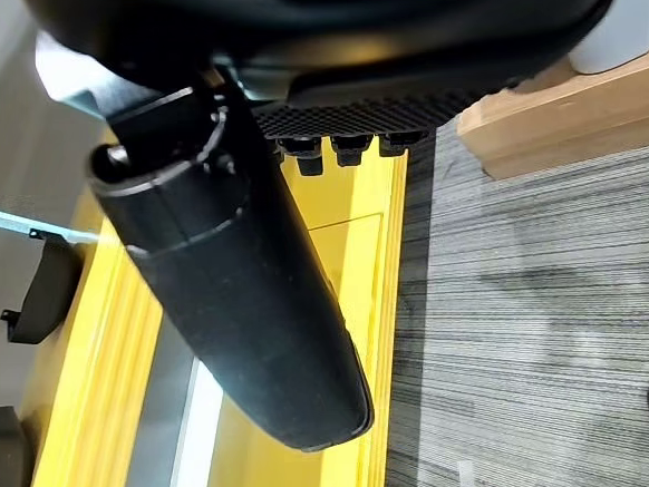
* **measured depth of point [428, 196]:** 795 mm
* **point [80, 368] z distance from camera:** 309 mm
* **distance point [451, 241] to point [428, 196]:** 130 mm
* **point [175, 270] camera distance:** 71 mm
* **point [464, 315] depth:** 653 mm
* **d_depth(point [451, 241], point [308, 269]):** 638 mm
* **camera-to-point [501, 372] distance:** 582 mm
